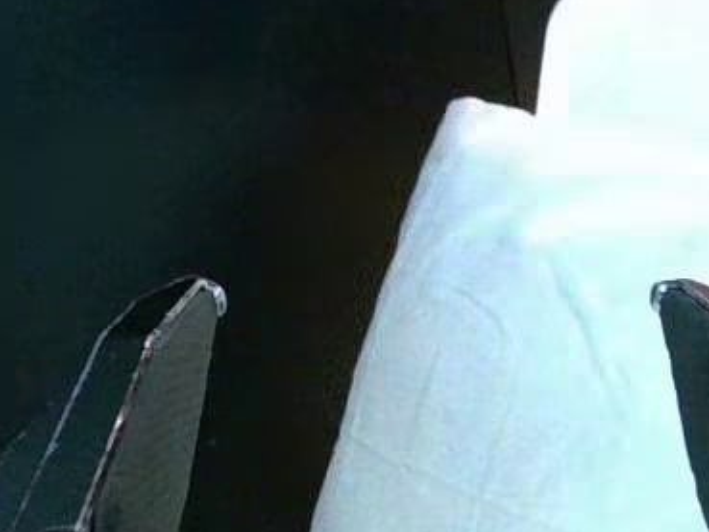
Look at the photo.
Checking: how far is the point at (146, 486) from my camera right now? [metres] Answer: 0.083 m
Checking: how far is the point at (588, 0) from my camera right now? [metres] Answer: 0.445 m
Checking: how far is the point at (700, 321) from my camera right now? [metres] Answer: 0.099 m
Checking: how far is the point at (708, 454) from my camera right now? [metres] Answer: 0.096 m
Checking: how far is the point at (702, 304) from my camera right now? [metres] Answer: 0.099 m
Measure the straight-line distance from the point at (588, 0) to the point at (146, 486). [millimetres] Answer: 433 mm
